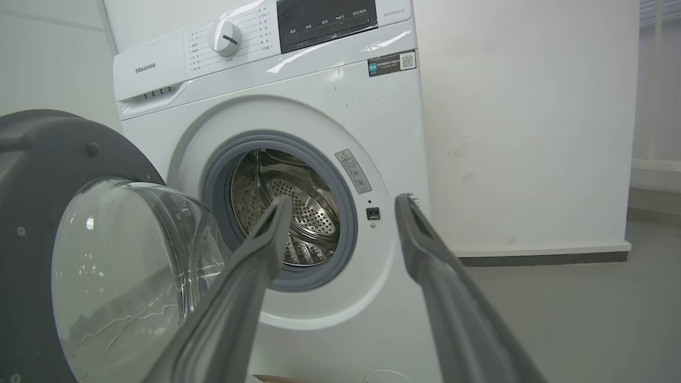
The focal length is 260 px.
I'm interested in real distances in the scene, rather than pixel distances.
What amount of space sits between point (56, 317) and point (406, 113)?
17.72 inches

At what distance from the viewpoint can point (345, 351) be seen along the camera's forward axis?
0.55 metres

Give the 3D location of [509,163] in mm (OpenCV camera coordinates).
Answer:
(595, -84, 905)

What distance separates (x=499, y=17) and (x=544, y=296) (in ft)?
2.94

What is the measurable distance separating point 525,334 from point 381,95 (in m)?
0.78

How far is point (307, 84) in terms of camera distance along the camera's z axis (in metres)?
0.41

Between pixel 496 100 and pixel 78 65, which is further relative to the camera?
pixel 78 65

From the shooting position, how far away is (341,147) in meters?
0.44

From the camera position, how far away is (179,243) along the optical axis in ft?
1.25

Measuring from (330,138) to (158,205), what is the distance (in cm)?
27.3

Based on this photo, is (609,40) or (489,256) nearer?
(609,40)

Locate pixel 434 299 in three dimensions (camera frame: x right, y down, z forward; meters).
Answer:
(0.028, 0.032, 0.075)

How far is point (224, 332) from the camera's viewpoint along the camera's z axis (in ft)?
0.20

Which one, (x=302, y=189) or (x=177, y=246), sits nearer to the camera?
(x=177, y=246)

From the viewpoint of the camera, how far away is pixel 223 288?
6.9 cm

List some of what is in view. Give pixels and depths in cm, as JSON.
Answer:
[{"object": "door", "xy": [48, 170], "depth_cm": 24.8}, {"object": "washing machine", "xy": [346, 117], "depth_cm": 40.9}]

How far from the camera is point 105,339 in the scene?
26.2 cm

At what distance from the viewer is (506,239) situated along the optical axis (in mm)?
974
